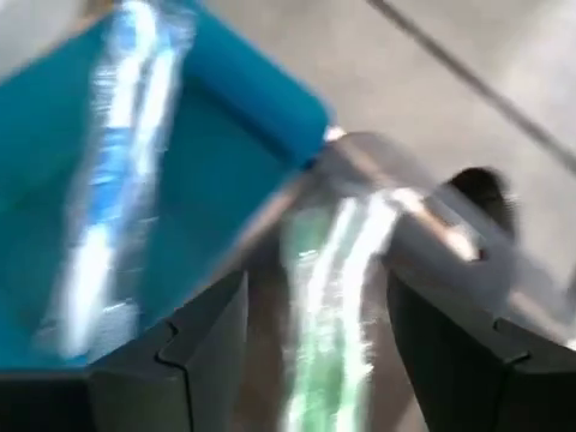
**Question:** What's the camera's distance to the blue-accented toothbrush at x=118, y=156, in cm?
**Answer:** Estimated at 18.1 centimetres.

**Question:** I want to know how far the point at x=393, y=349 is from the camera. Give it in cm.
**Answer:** Depth: 22.9 centimetres.

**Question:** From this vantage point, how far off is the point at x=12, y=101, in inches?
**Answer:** Maybe 7.0 inches.

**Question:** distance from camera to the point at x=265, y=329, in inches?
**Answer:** 8.5 inches, roughly.

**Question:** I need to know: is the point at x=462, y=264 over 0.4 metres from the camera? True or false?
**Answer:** False.

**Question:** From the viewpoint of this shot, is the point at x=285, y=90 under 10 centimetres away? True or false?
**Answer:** False.

